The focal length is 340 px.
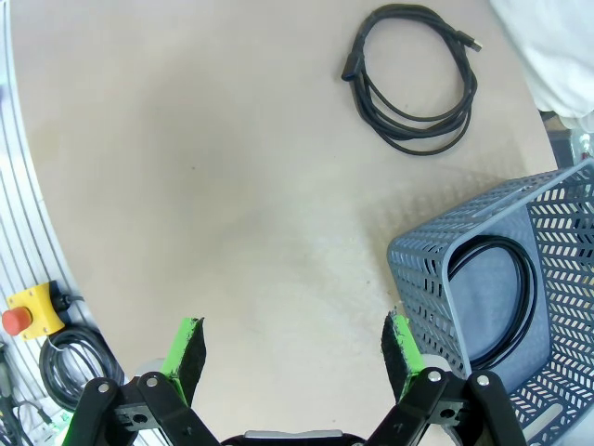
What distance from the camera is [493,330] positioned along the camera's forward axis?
0.351m

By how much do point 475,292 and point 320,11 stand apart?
357 millimetres

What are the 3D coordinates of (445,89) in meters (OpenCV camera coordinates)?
(0.166, -0.158, 0.331)

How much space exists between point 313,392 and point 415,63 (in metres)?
0.376

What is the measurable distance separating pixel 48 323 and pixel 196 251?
28.9 cm

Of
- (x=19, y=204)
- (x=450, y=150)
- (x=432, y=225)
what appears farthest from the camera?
(x=19, y=204)

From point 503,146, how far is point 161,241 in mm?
397

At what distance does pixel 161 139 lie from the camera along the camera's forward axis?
0.299m

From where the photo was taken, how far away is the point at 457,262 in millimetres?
323

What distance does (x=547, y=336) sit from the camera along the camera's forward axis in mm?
369

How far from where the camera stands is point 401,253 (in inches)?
11.51

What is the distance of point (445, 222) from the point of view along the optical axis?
0.947 ft

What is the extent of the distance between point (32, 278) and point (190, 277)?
1.125ft

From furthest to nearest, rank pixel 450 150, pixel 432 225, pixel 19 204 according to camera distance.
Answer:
pixel 19 204 → pixel 450 150 → pixel 432 225

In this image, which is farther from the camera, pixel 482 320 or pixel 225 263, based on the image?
pixel 482 320

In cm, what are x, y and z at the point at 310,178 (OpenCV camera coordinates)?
(1.2, -4.9, 31.8)

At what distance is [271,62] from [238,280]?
0.217 m

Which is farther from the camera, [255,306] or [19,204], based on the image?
[19,204]

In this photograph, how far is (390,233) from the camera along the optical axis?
0.331m

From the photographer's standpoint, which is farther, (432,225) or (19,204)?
(19,204)

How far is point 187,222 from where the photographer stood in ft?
1.005

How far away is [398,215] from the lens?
1.086 ft

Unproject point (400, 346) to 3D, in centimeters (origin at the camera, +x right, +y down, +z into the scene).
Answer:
(3.7, 4.2, 11.2)
